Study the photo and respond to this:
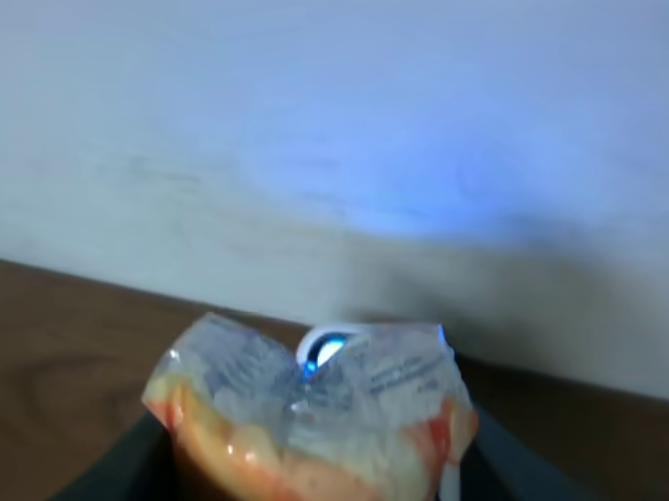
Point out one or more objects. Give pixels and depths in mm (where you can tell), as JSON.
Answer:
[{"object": "packet", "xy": [318, 409]}, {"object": "pale wall", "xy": [278, 112], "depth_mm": 210}]

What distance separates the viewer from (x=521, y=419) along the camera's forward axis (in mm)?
309

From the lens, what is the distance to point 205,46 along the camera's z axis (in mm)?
192

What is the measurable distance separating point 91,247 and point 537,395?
35.9 centimetres

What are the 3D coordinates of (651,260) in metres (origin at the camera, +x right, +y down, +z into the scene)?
(0.144, 0.005, 0.217)

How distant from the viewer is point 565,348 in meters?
0.292

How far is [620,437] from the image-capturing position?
0.296 meters

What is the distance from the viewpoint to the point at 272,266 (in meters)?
0.305

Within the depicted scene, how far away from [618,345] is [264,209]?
221mm

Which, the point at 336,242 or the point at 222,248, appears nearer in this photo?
the point at 336,242

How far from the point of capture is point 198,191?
0.885 feet

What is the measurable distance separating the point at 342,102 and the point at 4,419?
346mm

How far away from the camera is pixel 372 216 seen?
246 mm

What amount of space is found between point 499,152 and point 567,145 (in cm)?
2.5

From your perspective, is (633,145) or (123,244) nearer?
(633,145)

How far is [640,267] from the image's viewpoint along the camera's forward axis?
8.75 inches

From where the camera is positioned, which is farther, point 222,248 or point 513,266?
point 222,248

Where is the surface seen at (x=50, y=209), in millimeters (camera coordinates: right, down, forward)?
(-223, -32, 337)
